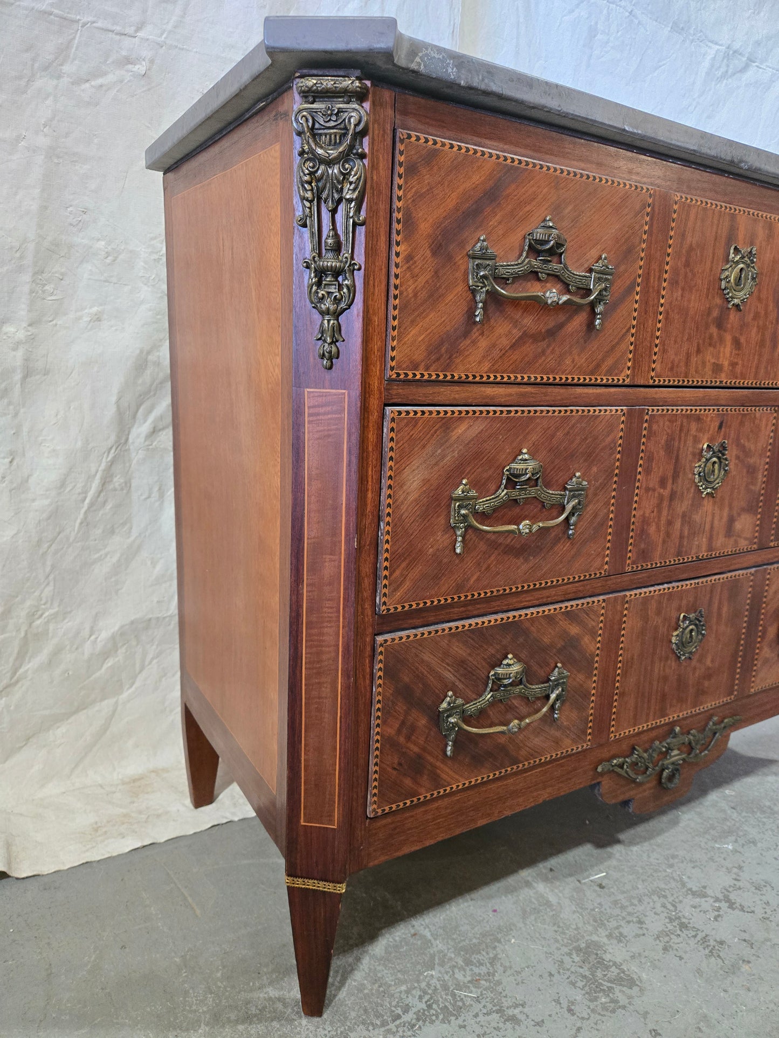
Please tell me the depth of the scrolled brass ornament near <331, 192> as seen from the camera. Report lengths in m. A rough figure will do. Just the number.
0.86
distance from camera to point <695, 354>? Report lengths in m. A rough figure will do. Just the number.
1.12
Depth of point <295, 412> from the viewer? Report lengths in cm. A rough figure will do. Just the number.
92
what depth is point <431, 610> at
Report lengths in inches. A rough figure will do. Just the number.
39
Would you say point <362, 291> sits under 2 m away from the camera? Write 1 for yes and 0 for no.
1
